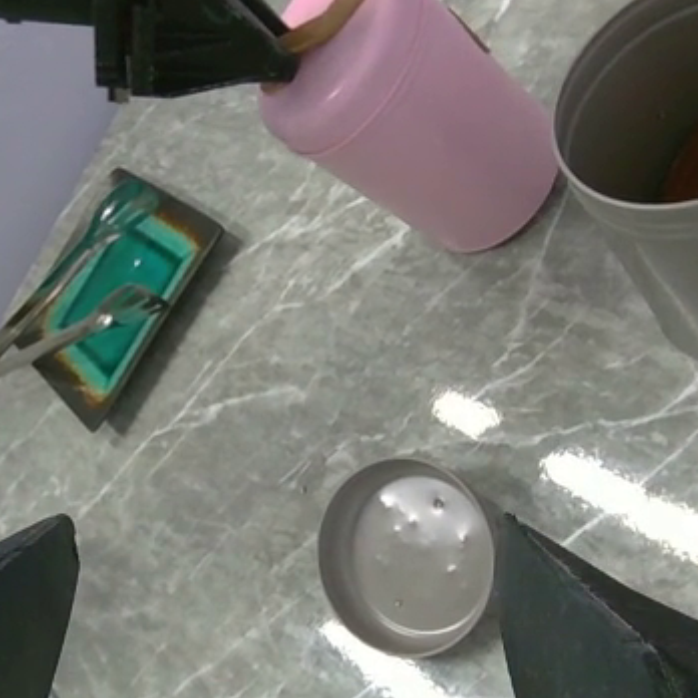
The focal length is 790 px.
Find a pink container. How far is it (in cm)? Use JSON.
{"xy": [404, 109], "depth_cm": 40.3}
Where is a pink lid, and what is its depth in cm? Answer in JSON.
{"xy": [345, 79], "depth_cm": 39.2}
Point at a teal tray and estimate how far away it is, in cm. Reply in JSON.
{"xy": [159, 255], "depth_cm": 71.0}
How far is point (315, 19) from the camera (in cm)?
40.7
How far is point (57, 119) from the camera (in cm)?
85.9
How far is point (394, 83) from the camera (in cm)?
39.1
